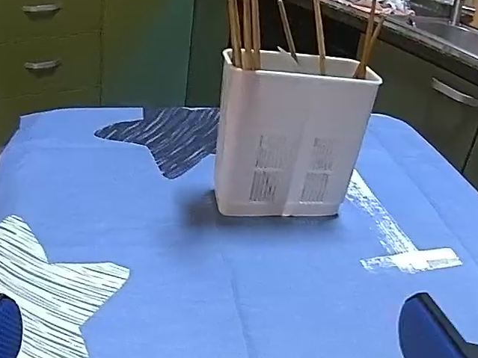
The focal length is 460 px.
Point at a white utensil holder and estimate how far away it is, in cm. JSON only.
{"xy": [295, 138], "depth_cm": 42.0}
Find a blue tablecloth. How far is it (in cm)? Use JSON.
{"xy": [251, 339], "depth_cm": 33.6}
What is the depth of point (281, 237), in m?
0.447
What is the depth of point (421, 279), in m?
0.406
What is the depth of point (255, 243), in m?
0.436
